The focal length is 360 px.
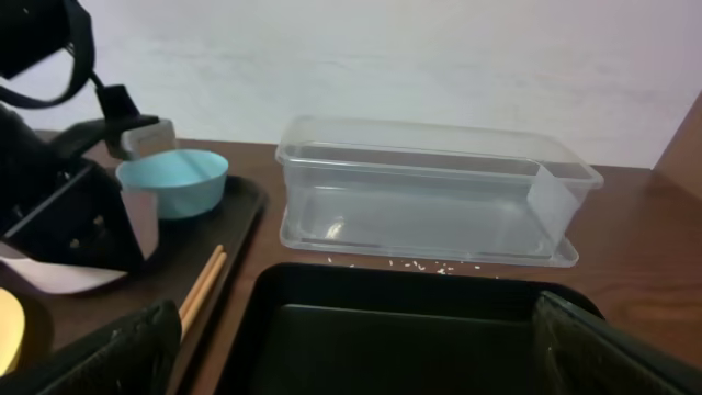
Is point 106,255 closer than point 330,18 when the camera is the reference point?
Yes

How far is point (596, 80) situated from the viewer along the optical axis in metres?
0.55

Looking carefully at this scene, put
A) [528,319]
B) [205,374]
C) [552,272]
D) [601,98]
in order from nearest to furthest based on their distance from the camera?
1. [205,374]
2. [528,319]
3. [552,272]
4. [601,98]

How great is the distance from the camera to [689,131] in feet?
1.89

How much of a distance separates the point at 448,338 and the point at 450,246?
12.6 centimetres

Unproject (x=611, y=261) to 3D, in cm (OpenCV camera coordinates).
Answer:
(29.5, 7.3, 39.4)

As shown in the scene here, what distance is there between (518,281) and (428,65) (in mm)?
374

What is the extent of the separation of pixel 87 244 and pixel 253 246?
153 millimetres

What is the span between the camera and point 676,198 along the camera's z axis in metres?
0.54

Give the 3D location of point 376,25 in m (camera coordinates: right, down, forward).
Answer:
(0.043, -0.250, 0.522)

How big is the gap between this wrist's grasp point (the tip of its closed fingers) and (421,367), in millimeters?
205

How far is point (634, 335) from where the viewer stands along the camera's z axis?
0.31 meters

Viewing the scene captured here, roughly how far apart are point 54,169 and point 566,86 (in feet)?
2.13

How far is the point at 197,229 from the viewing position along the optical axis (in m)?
0.39

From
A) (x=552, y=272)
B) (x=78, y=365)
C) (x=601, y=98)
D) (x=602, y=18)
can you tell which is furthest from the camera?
(x=601, y=98)

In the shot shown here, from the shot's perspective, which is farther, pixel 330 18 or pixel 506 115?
pixel 506 115

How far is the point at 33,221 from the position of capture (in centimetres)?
21.1

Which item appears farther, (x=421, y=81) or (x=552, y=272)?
(x=421, y=81)

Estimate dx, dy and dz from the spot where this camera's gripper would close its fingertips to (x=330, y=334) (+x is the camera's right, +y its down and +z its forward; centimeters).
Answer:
(-1.4, 7.7, 19.4)

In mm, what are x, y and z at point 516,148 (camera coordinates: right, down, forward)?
(216, -61, 454)

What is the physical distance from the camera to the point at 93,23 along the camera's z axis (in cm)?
52.9

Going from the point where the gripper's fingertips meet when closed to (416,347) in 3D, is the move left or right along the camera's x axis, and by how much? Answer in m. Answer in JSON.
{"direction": "right", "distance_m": 0.055}

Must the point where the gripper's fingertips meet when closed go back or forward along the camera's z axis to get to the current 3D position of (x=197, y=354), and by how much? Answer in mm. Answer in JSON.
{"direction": "forward", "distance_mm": 172}

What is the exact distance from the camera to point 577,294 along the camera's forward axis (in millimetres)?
289

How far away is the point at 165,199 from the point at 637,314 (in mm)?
476

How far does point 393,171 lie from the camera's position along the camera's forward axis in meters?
0.33

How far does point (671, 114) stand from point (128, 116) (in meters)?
0.77
